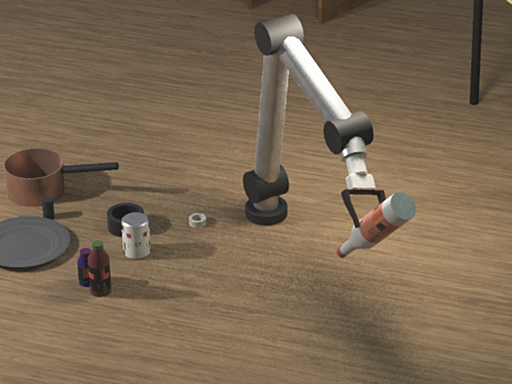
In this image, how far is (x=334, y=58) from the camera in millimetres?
6513

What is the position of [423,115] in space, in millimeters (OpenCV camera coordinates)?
(509, -232, 6197)

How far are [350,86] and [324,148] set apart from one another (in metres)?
0.382

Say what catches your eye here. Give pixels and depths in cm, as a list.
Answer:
- bottle (380, 223): 511.4 cm
- plate (31, 241): 564.1 cm

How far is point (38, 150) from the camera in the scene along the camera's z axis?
19.318 ft

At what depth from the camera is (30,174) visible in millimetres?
5925

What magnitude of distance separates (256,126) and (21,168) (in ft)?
2.422

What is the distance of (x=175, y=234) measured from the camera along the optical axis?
18.589 feet

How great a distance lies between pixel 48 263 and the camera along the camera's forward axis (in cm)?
555.3

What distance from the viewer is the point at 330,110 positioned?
17.325 ft

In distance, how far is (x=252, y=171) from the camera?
18.546 feet

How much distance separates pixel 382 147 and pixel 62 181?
0.958 m

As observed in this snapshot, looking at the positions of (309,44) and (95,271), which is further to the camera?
(309,44)

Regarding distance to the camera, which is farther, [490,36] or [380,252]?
[490,36]

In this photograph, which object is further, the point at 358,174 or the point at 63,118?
the point at 63,118

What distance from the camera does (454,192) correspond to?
5.823 meters

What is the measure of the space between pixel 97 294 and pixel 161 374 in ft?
1.270

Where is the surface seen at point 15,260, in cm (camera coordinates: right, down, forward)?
(-65.5, 18.6, 556.1)
